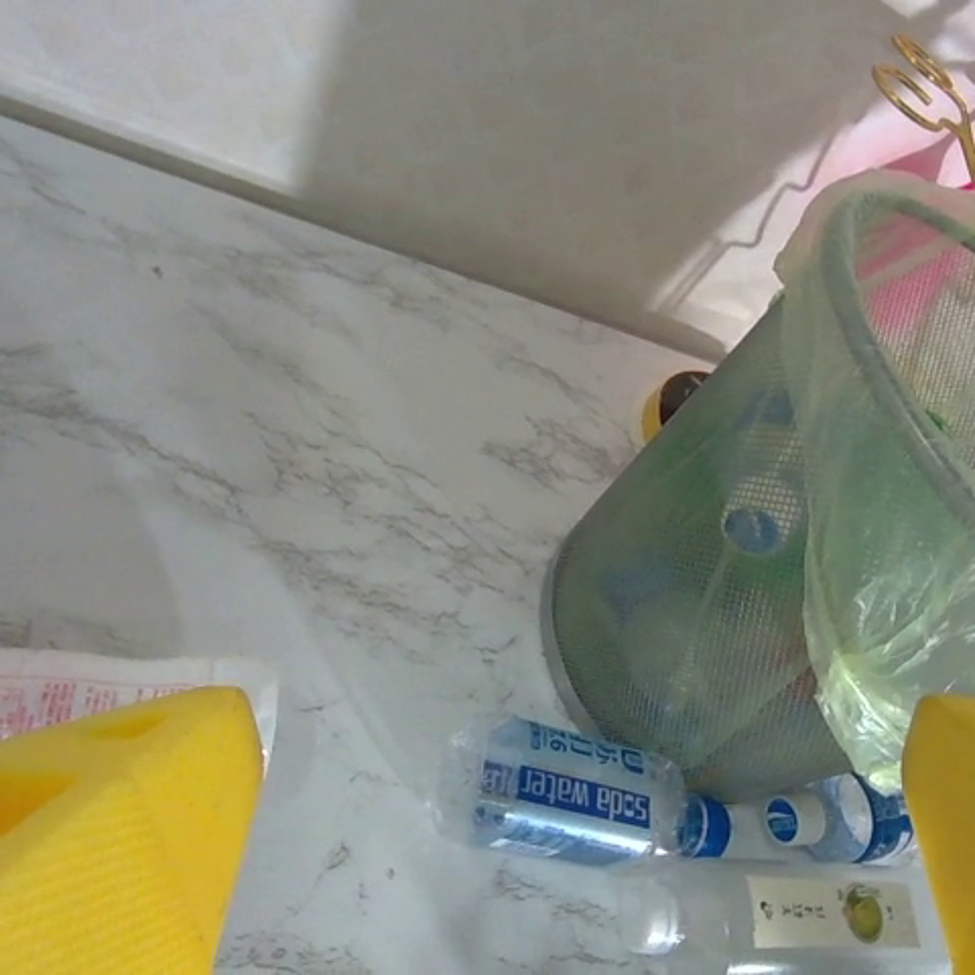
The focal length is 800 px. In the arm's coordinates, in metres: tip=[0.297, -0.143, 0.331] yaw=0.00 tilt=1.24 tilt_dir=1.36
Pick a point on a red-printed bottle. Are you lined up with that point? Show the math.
Red-printed bottle: at (70, 701)
Going straight down, the gripper lands: below the image
Error right in the image: about -0.065 m
Error up in the image: about 0.081 m
Image right, in the arm's axes = (cos(yaw), sin(yaw)) = (cos(0.00), sin(0.00)) = (1.000, 0.000)
Image up, in the arm's axes = (-sin(yaw), cos(yaw)) = (0.000, 1.000)
Move = error right * image right + error up * image up = -0.065 * (1.000, 0.000) + 0.081 * (0.000, 1.000) = (-0.065, 0.081) m
New position = tip + move = (0.297, -0.143) + (-0.065, 0.081) = (0.232, -0.062) m
Length of the move = sqrt((-0.065)^2 + 0.081^2) = 0.104 m
Lined up (within 0.02 m)? 0.104 >= 0.02, so no
